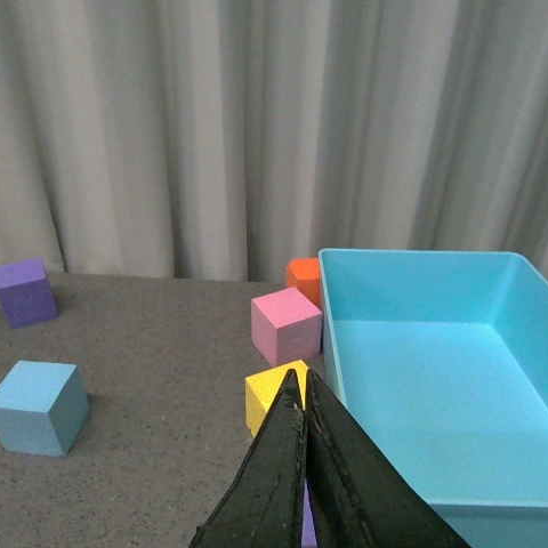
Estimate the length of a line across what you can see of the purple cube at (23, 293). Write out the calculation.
Real size: about 8.2 cm
Endpoints: (14, 262), (33, 322)
Apparent size = sqrt((33 - 14)^2 + (322 - 262)^2) = 63 px
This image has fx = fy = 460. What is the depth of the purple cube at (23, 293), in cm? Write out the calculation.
Depth = focal length * real size / apparent size = 460 * 8.2 / 63 = 59.9 cm
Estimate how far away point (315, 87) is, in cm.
54.9
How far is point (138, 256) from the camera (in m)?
0.673
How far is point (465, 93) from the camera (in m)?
0.580
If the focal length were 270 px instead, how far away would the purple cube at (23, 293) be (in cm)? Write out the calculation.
Depth = focal length * real size / apparent size = 270 * 8.2 / 63 = 35.1 cm
